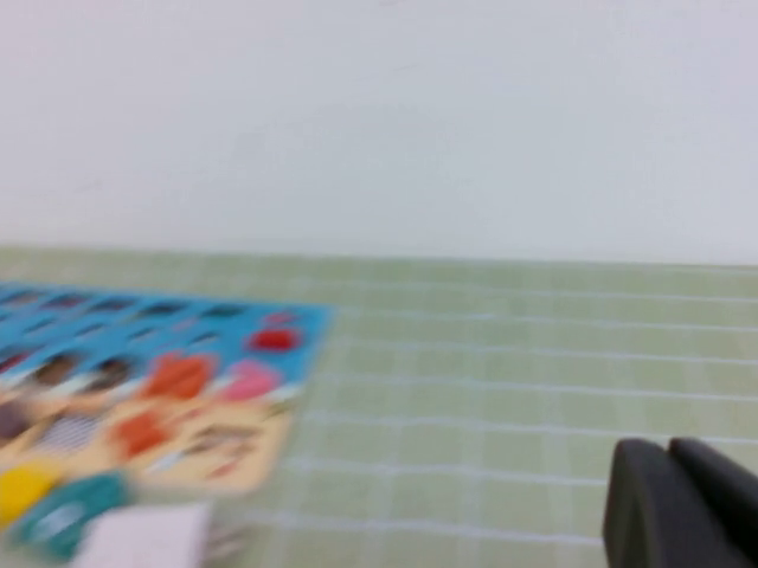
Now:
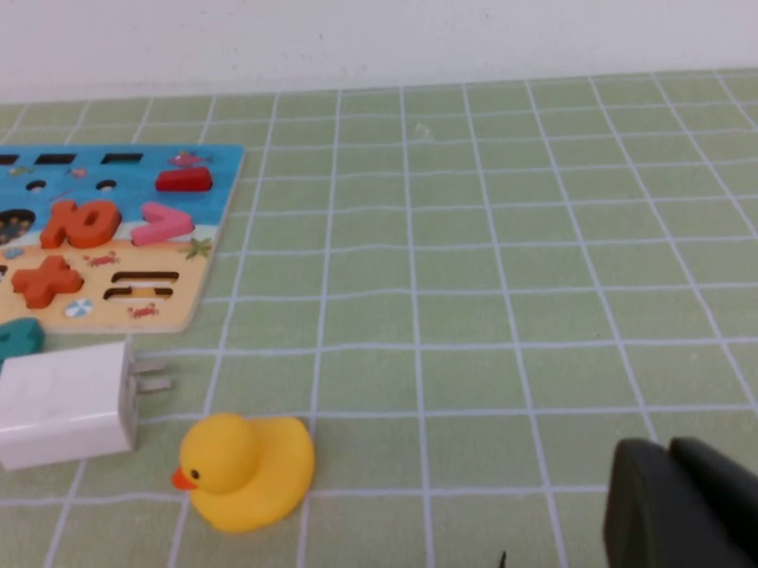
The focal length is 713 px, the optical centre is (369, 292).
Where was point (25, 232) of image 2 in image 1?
[131, 378]
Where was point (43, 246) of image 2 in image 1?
[146, 393]
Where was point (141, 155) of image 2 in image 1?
[242, 310]
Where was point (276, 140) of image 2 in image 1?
[364, 304]
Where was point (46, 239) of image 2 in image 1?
[150, 388]
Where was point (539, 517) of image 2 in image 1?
out of view
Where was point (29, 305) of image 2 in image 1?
[124, 452]
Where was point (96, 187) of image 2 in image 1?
[201, 339]
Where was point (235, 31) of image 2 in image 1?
[339, 203]
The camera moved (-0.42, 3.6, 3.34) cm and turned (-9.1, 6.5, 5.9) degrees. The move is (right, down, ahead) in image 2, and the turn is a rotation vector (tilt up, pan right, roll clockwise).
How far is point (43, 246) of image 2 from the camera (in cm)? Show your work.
In image 1: (146, 393)
Lens distortion: small
Without the rotation = (146, 393) rotated by (9.1, -6.5, -5.9) degrees = (63, 308)
Parallax in y = 308 - 246 = 62 px
Pixels from centre = 308 - 292 = 16 px
Depth = (focal length × move down - pixels from centre × move ahead) / parallax = (713 × 3.6 - 16 × 3.34) / 62 = (2566.8 - 53.44) / 62 = 2513.36 / 62 = 40.5 cm
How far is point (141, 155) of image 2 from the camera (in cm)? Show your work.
In image 1: (242, 310)
Lens distortion: small
Without the rotation = (242, 310) rotated by (9.1, -6.5, -5.9) degrees = (152, 213)
Parallax in y = 213 - 155 = 58 px
Pixels from centre = 213 - 292 = -79 px
Depth = (focal length × move down - pixels from centre × move ahead) / parallax = (713 × 3.6 - (-79) × 3.34) / 58 = (2566.8 - (-263.86)) / 58 = 2830.66 / 58 = 48.8 cm
